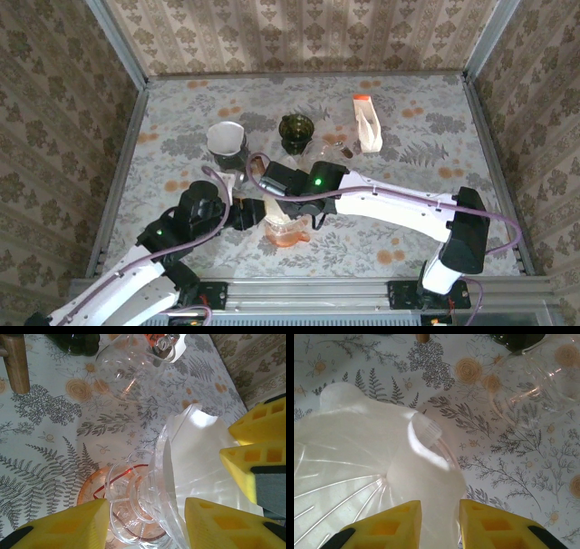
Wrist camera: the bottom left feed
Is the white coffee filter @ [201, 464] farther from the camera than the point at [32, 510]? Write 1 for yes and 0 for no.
0

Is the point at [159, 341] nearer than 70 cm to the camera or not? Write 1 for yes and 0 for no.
1

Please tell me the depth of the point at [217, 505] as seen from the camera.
7.8 cm

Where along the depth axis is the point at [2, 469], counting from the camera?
18.7 cm

